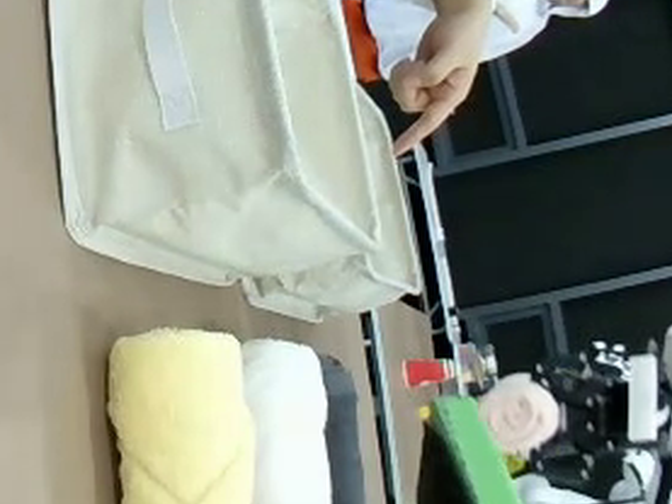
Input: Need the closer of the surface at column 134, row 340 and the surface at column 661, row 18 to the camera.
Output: surface at column 134, row 340
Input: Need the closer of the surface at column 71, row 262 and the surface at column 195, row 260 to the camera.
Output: surface at column 71, row 262
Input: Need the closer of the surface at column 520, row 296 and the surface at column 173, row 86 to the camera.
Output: surface at column 173, row 86
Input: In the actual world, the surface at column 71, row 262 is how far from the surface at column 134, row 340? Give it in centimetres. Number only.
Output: 5.6
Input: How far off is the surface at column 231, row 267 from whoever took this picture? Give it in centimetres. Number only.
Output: 63.9
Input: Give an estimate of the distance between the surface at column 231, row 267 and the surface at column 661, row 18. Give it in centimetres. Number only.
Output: 409.7
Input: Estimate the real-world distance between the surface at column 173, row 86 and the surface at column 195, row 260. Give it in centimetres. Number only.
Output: 15.1
